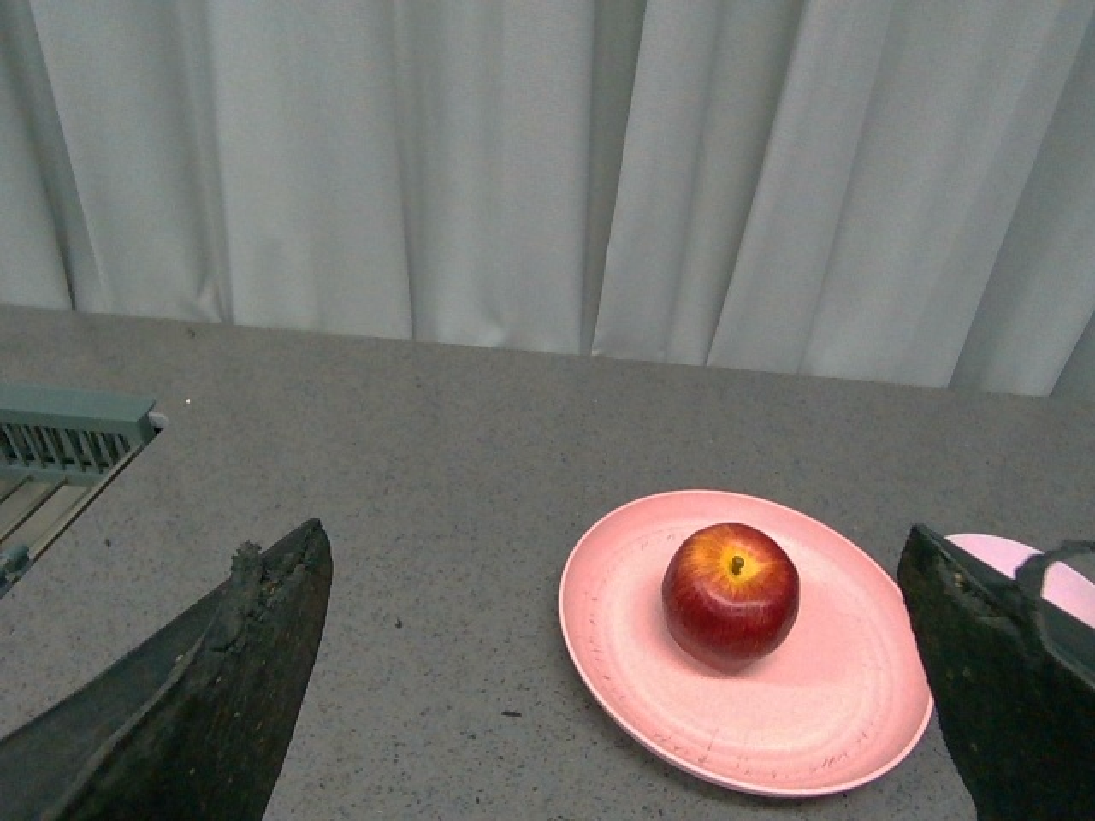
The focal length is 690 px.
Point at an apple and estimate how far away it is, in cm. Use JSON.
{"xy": [731, 580], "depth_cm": 38.5}
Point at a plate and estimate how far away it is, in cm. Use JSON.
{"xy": [827, 714], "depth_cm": 39.3}
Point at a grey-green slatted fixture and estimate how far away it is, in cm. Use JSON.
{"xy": [65, 437], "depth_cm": 61.1}
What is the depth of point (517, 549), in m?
0.494
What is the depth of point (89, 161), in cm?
66.5
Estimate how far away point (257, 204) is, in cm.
68.1
